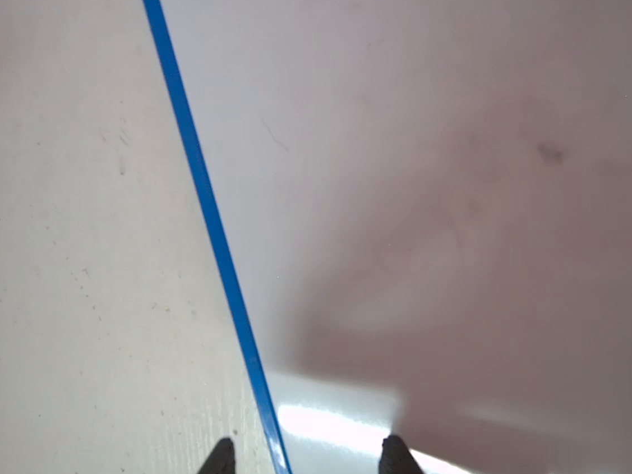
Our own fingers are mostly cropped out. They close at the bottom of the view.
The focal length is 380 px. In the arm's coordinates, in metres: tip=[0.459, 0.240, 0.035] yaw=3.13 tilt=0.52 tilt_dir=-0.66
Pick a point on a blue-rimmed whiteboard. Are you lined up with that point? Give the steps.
Blue-rimmed whiteboard: pixel (526, 148)
Spot straight below the gripper: (347, 405)
Offset right in the image ≈ 0.043 m
Offset up in the image ≈ 0.072 m
Image right, in the arm's axes = (cos(yaw), sin(yaw)) = (cos(3.13), sin(3.13)) = (-1.000, 0.012)
Image up, in the arm's axes = (-sin(yaw), cos(yaw)) = (-0.012, -1.000)
Move = offset right · image right + offset up · image up = 0.043 · (-1.000, 0.012) + 0.072 · (-0.012, -1.000) = (-0.044, -0.071) m
New position = tip + move = (0.459, 0.240) + (-0.044, -0.071) = (0.415, 0.169) m
Distance to move = √((-0.044)² + (-0.071)²) = 0.084 m
Lined up (within 0.02 m)? 0.084 ≥ 0.02, so no
